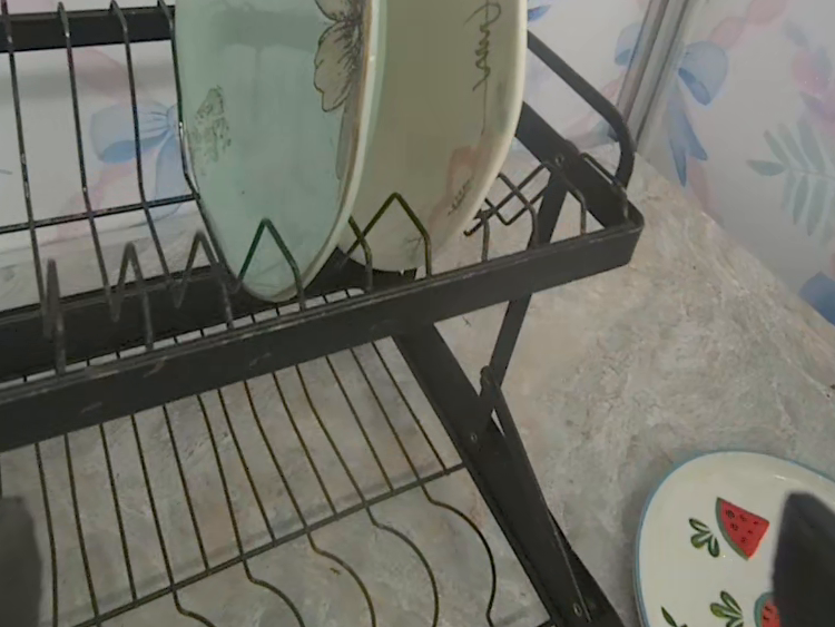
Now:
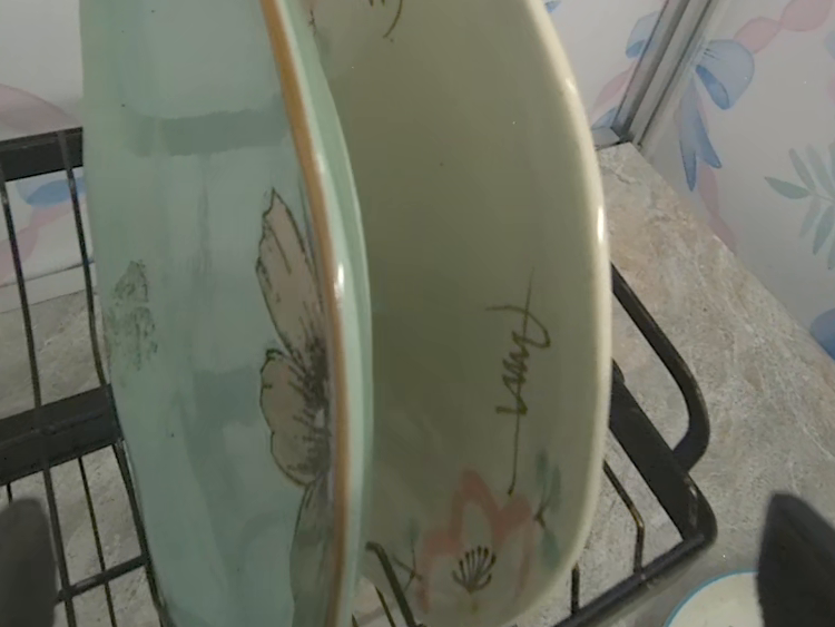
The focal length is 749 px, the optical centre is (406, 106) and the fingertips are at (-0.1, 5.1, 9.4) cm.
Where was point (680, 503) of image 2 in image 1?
[612, 207]
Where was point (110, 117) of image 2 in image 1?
out of view
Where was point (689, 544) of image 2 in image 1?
[625, 228]
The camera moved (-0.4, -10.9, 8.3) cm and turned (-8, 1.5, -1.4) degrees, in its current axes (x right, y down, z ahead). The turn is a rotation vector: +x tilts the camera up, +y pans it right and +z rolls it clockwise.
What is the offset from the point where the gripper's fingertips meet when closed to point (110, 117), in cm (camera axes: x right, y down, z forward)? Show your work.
In image 1: out of view, so can't triangulate
Depth by eye ≈ 22.6 cm
Right of the camera = (x − centre x) × depth ÷ focal length = (110 − 406) × 22.6 ÷ 749 = -8.9 cm
Down from the camera = (y − centre y) × depth ÷ focal length = (117 − 106) × 22.6 ÷ 749 = 0.3 cm
From the fingertips = (right, down, depth) − fingertips = (-8.9, 0.3, 22.6) − (-0.1, 5.1, 9.4) = (-8.8, -4.8, 13.2) cm
Between the fingers? no
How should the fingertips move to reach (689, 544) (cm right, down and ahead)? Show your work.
In image 1: (625, 228)
Lens distortion: small
Corrected for the turn = (625, 228) rotated by (8, -1.5, 1.4) degrees = (599, 127)
Shift in y = 127 − 544 = -417 px
Pixels from centre = 127 − 106 = 21 px
Depth = (focal length × move down − pixels from centre × move ahead) ÷ shift = (749 × (-10.9) − 21 × 8.3) ÷ (-417) = (-8164.1 − 174.3) ÷ (-417) = -8338.4 ÷ (-417) = 20.0 cm
Right of the camera ≈ 7.6 cm
Down from the camera ≈ 10.9 cm
From the fingertips = (right, down, depth) − fingertips = (7.6, 10.9, 20.0) − (-0.1, 5.1, 9.4) = (7.7, 5.8, 10.6) cm
Between the fingers? no
